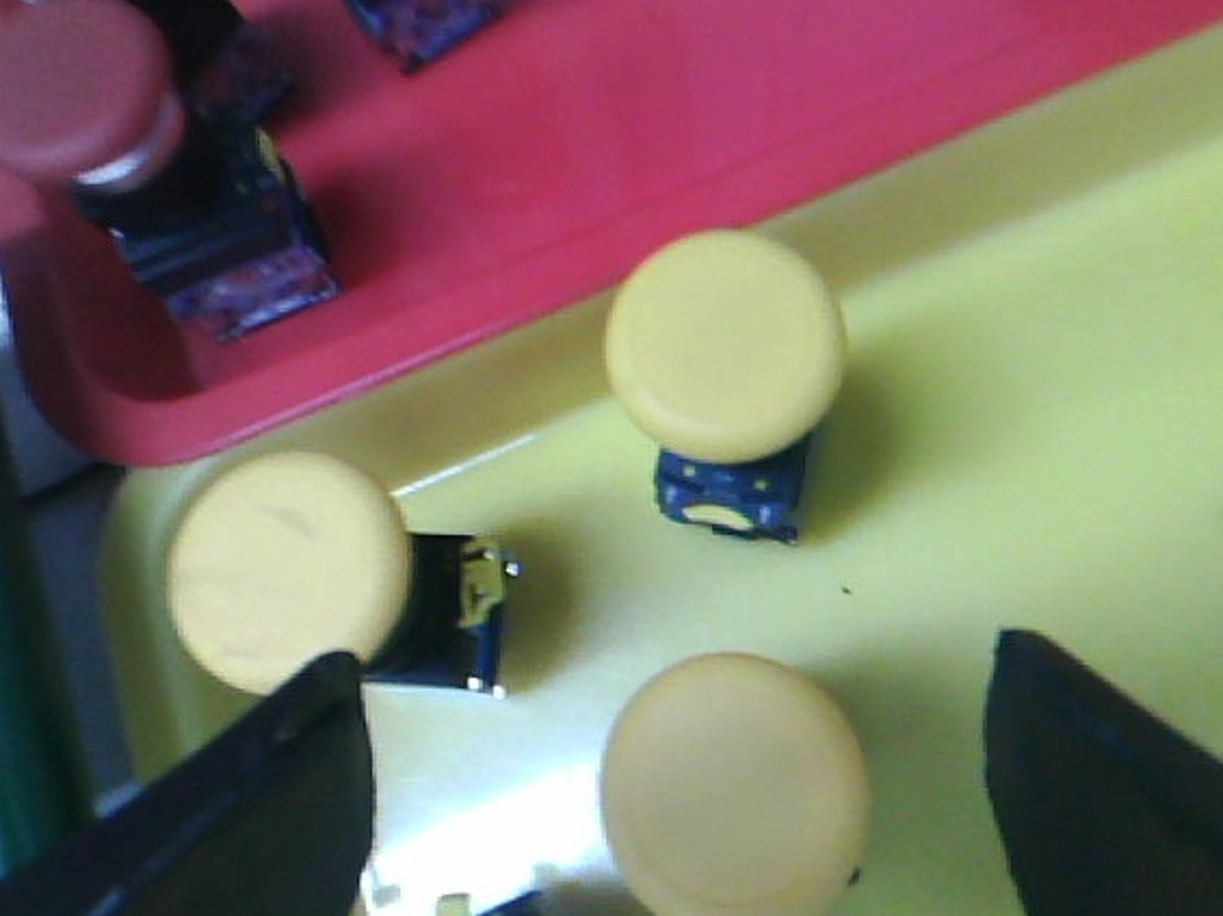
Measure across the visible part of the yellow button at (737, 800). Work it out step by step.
Physical span ≈ 3.8 cm
Edge pixels: (600, 800), (869, 800)
Apparent span = 869 − 600 = 269 px
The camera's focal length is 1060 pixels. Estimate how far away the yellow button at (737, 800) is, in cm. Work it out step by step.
Depth = focal length × physical span ÷ apparent span = 1060 × 3.8 ÷ 269 = 15.0 cm
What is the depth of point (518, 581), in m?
0.24
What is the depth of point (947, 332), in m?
0.24
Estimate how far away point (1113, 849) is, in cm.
8.7
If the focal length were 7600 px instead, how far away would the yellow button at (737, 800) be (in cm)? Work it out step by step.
Depth = focal length × physical span ÷ apparent span = 7600 × 3.8 ÷ 269 = 107.4 cm
